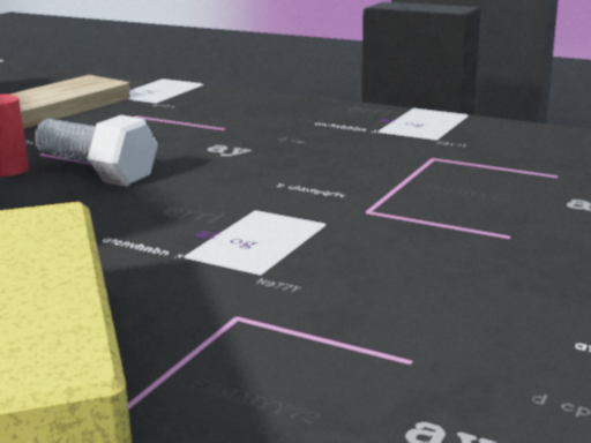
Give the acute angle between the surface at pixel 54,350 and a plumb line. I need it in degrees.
about 90 deg
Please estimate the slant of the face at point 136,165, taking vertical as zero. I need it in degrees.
about 0 deg
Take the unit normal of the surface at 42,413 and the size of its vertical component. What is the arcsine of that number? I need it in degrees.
about 1 deg
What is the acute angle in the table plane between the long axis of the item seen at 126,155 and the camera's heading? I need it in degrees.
about 59 deg
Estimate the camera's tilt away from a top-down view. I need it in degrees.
about 68 deg
